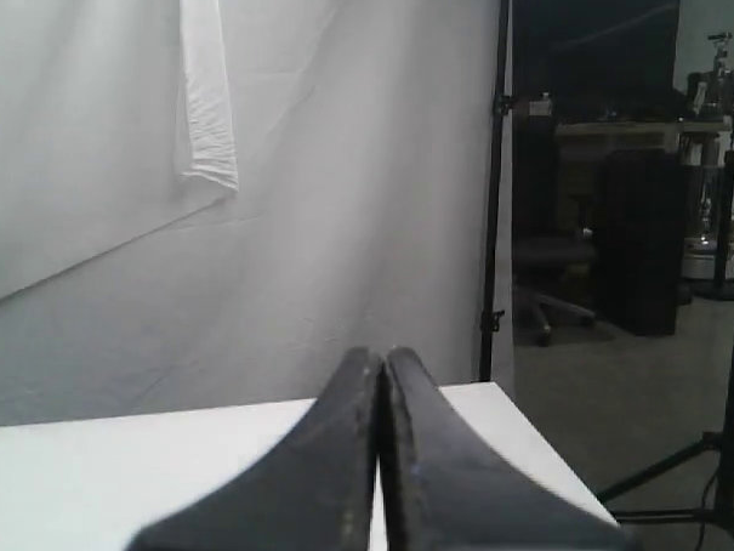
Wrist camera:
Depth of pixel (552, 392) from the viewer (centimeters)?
Close to 274.7cm.
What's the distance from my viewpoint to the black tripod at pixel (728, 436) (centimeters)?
Somewhere near 126.6cm.
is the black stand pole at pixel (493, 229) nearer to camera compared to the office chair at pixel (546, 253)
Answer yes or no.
yes
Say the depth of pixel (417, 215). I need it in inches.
About 47.7in.
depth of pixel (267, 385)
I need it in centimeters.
I'd say 119.0cm.
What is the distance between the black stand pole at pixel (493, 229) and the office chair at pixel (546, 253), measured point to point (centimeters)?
Straight line: 260.9cm.
